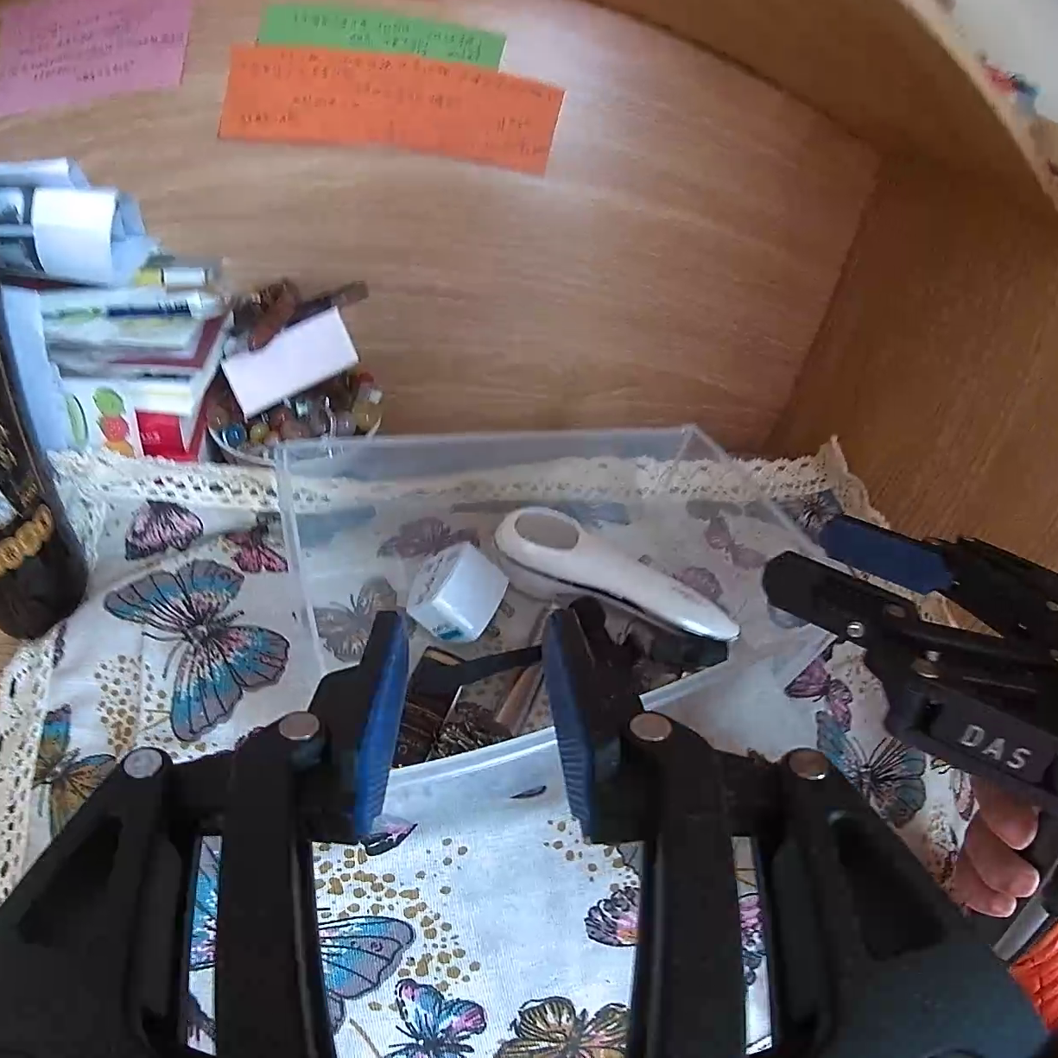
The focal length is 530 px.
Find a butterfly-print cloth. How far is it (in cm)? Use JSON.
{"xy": [462, 903], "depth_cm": 15.1}
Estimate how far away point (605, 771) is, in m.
0.072
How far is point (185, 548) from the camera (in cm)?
24.2
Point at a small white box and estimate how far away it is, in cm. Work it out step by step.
Position in the image: (458, 592)
Endpoints: (428, 633), (485, 554)
Span in pixels = sqrt((485 - 428)^2 + (633 - 554)^2) = 97 px
True span: about 4.3 cm
Distance from the camera = focal length * true span / span in pixels = 530 * 4.3 / 97 = 23.5 cm
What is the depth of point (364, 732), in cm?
7.5
